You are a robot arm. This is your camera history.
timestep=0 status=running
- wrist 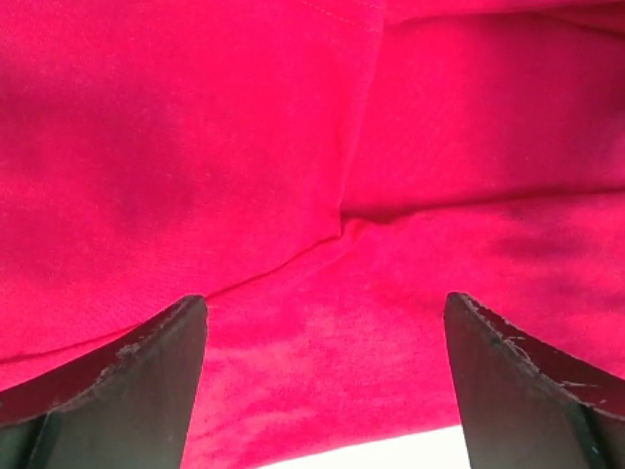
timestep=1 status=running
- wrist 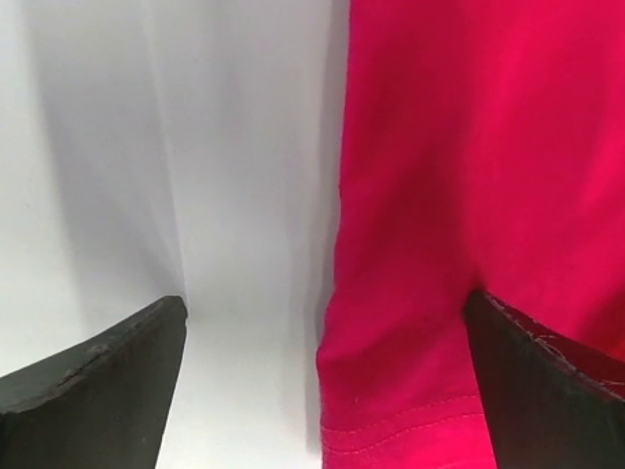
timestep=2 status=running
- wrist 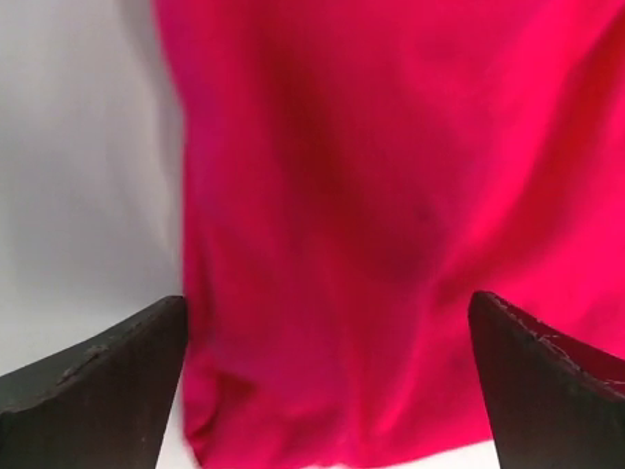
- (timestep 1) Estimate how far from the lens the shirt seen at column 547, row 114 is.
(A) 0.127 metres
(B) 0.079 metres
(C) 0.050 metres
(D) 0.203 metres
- A
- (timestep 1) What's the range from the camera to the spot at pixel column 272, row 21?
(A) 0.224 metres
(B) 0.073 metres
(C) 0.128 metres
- C
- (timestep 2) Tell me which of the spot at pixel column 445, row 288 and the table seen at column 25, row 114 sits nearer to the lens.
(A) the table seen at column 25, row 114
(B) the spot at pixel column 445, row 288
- A
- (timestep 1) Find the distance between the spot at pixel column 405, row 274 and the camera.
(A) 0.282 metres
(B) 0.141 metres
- B
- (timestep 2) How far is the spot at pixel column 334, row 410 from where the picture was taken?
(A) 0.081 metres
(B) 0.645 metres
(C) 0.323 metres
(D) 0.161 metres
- D
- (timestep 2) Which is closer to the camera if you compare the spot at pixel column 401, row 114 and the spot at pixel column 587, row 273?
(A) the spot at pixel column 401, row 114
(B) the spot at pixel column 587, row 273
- A
